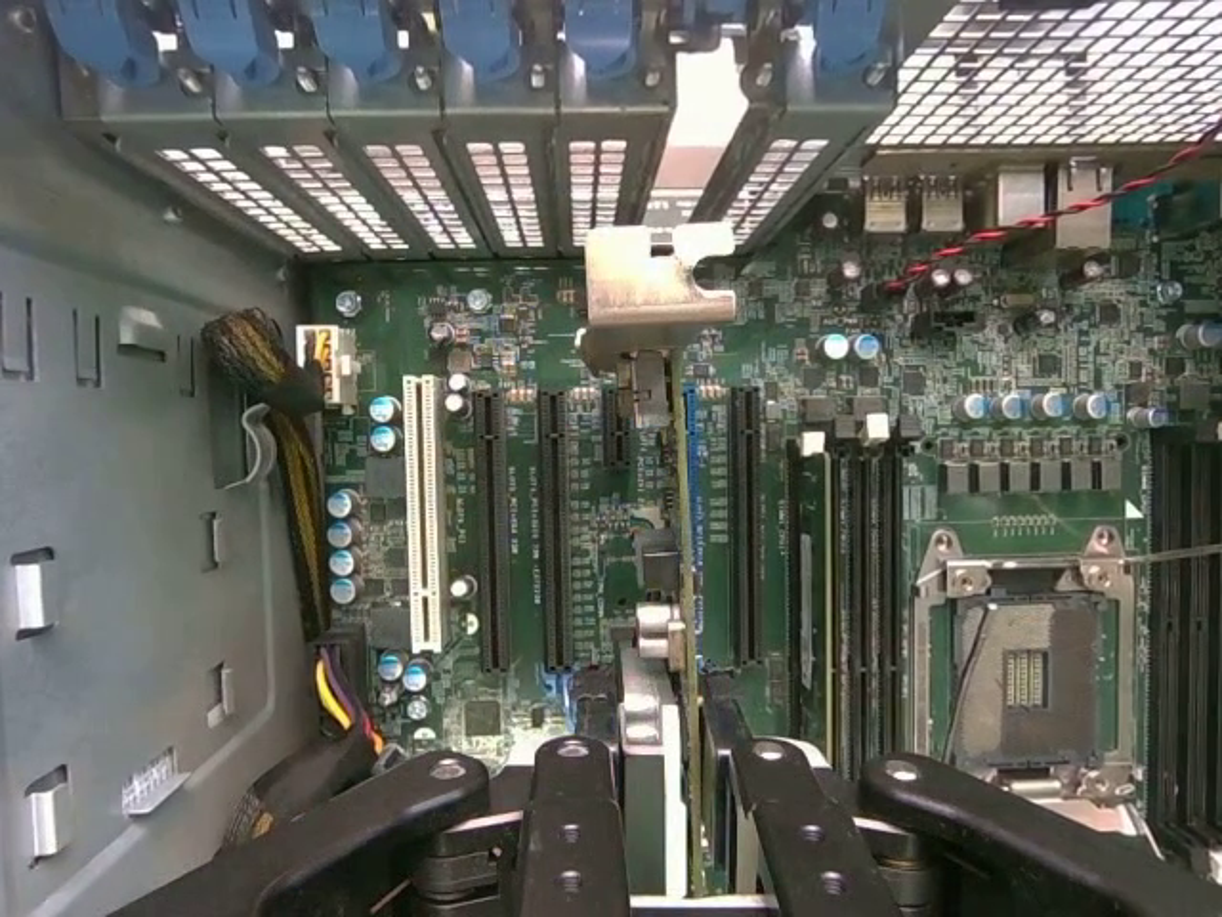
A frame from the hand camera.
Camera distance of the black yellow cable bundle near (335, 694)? Close to 211 millimeters.
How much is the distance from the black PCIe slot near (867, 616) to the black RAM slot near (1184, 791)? Roughly 127 millimeters.
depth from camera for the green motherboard It's 247 millimeters away.
